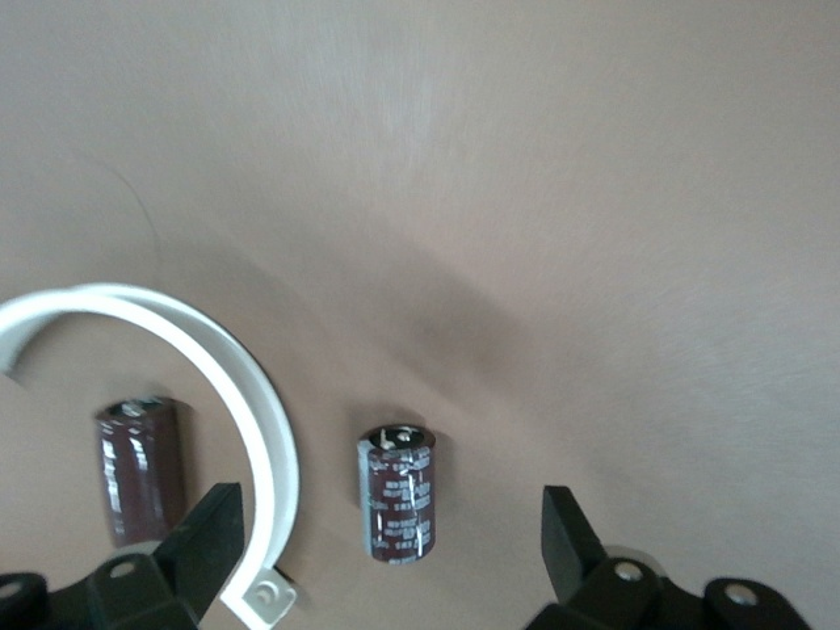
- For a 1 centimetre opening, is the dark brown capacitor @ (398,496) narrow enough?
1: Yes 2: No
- 2
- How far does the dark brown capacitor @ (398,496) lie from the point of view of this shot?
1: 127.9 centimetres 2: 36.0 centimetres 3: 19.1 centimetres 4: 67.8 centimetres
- 3
